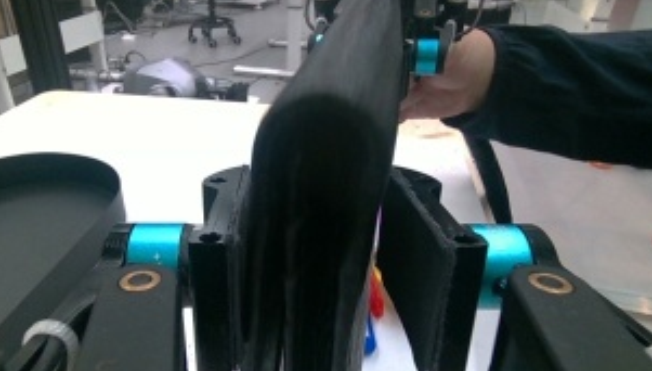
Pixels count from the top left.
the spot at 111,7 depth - 335.1 centimetres
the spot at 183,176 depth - 42.8 centimetres
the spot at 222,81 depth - 220.9 centimetres
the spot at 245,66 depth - 288.7 centimetres
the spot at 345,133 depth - 7.0 centimetres
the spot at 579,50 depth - 37.0 centimetres
